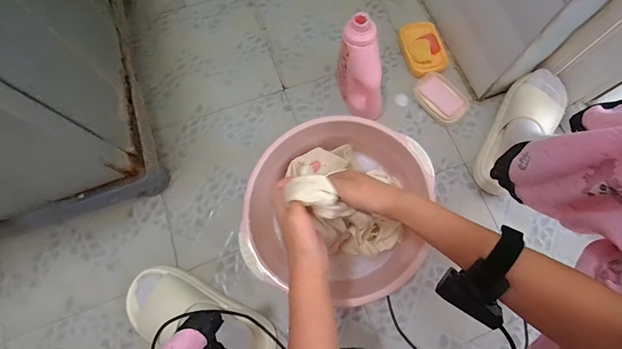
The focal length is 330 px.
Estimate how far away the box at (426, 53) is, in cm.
76.0
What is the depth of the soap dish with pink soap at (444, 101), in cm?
72.6
